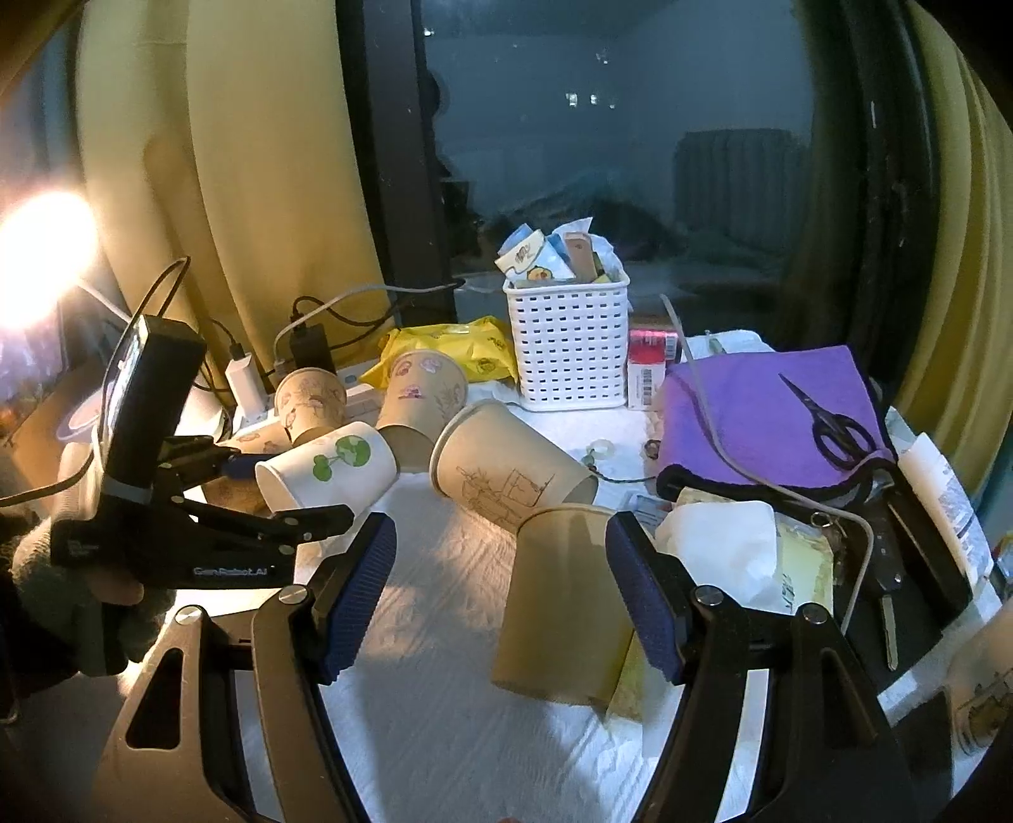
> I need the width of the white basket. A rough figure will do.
92 mm
